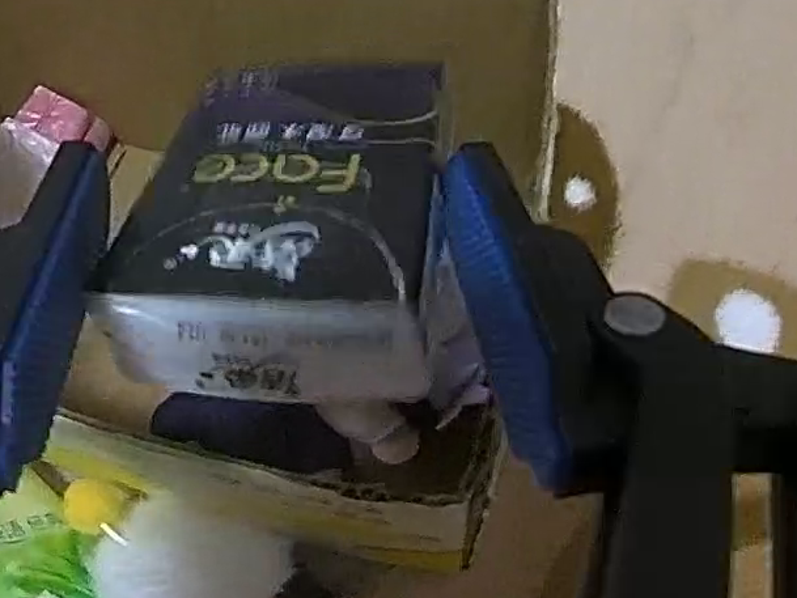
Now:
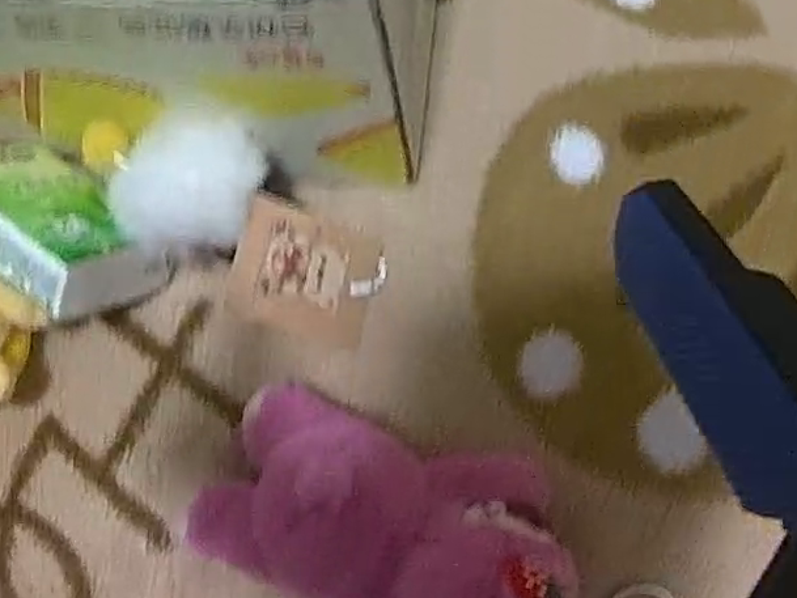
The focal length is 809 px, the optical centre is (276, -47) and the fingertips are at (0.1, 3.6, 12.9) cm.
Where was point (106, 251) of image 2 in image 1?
out of view
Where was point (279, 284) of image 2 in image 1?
out of view
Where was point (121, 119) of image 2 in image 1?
[117, 482]
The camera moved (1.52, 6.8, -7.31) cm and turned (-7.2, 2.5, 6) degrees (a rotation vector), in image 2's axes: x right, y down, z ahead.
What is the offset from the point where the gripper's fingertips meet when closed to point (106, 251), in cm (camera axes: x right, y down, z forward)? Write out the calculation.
Match in image 1: out of view, so can't triangulate
Depth by eye ≈ 24.0 cm
Right of the camera ≈ -5.4 cm
Down from the camera ≈ 9.5 cm
From the fingertips = (right, down, depth) - fingertips = (-5.4, 9.5, 24.0) - (0.1, 3.6, 12.9) = (-5.5, 5.9, 11.1) cm
Between the fingers? no
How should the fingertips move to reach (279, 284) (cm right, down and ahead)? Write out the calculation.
Match in image 1: out of view, so can't triangulate
Depth by eye ≈ 23.8 cm
Right of the camera ≈ 0.1 cm
Down from the camera ≈ 10.4 cm
From the fingertips = (right, down, depth) - fingertips = (0.1, 10.4, 23.8) - (0.1, 3.6, 12.9) = (0.0, 6.8, 10.9) cm
Between the fingers? no
